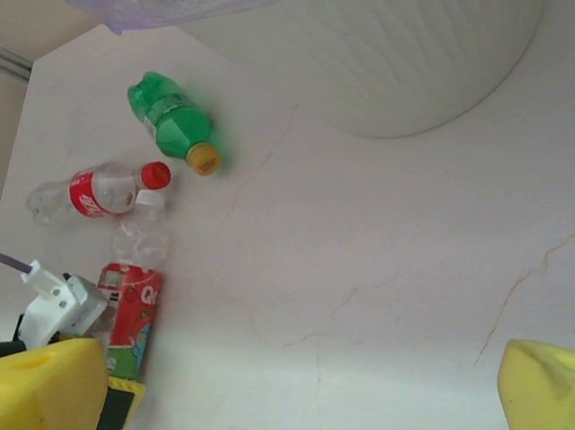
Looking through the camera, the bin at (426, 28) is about 24.3cm away.
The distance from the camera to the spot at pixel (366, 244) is 36.7cm.
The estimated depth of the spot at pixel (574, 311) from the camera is 27.4cm.
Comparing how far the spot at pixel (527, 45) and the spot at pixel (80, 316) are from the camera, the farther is the spot at pixel (80, 316).
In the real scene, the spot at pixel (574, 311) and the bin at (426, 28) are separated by 19.3cm, point to point.
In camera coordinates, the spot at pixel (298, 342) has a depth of 38.2cm.
